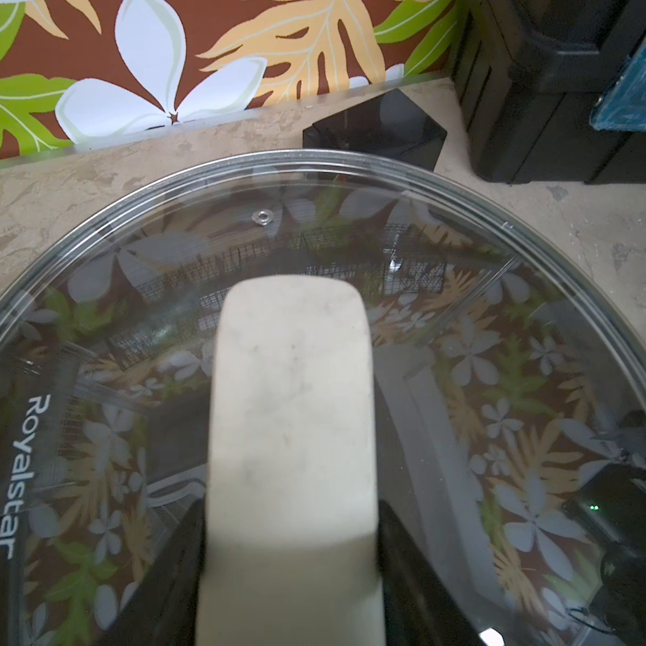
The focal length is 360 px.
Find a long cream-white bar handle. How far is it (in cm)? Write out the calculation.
Position in the image: (292, 392)
Edges: (208, 460), (376, 460)
Apparent size = 376 - 208 = 168 px
Actual size: about 3.9 cm
Depth = focal length * actual size / apparent size = 360 * 3.9 / 168 = 8.4 cm
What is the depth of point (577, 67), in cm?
23.1
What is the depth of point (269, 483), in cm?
8.2
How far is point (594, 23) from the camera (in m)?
0.217
